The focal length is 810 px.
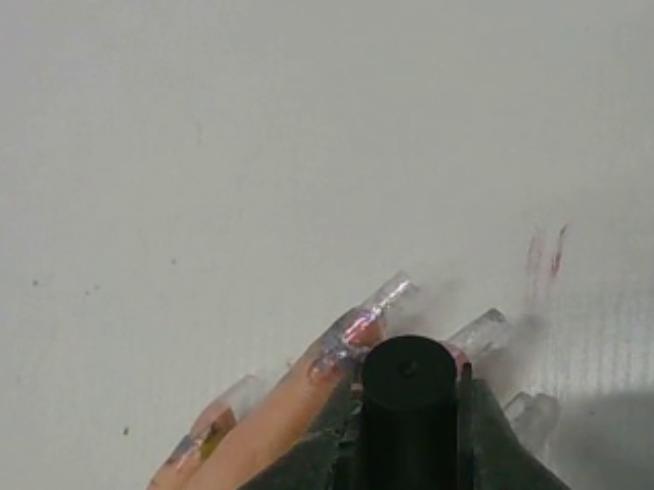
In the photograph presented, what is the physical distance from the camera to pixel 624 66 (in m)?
0.170

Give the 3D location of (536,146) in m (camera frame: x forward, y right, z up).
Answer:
(0.182, 0.048, 0.023)

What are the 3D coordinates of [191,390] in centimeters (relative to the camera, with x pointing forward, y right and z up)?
(24.7, -4.0, -4.4)

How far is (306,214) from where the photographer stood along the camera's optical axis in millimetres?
229

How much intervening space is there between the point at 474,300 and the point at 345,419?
7.0 cm

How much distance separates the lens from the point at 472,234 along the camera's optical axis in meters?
0.188

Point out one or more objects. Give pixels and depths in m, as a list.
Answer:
- nails [388,296]: 0.187 m
- black cap [409,423]: 0.116 m

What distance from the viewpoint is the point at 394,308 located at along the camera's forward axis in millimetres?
187

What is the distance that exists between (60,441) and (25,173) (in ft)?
0.378

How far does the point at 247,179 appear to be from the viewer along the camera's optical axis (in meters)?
0.250

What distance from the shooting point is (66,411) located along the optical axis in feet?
0.956

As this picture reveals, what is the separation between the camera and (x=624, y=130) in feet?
0.549

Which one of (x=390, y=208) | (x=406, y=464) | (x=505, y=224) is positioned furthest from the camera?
(x=390, y=208)

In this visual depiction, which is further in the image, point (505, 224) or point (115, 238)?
point (115, 238)

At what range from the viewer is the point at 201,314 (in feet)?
0.824

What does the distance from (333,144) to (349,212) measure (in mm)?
22

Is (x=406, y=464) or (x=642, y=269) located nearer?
(x=406, y=464)

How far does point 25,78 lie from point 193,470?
21.7 centimetres
